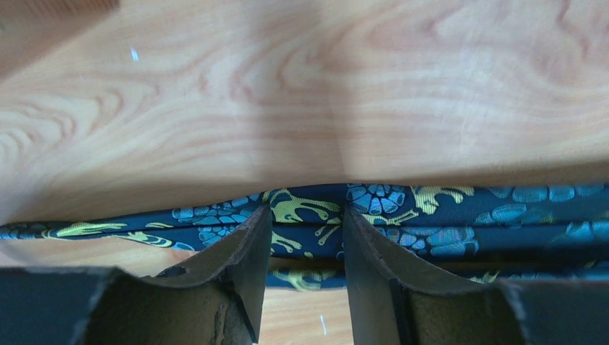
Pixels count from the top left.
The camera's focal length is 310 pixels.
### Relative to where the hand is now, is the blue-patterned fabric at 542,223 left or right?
Right

